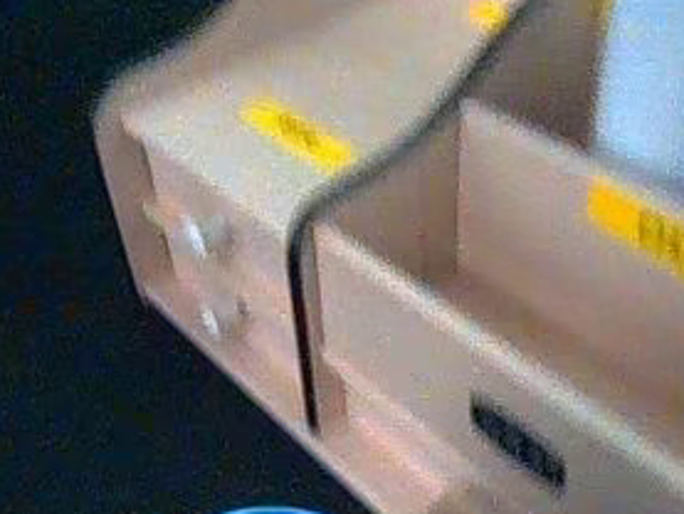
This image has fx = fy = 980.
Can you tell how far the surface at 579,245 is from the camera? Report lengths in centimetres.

Around 28.1 cm.

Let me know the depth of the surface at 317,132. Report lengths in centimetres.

Depth: 33.2 cm.

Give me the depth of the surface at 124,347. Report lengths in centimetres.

Close to 37.5 cm.

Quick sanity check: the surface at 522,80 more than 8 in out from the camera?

Yes.

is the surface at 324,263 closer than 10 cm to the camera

No.

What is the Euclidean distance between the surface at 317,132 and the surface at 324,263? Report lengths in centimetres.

Best guess: 6.8 cm.

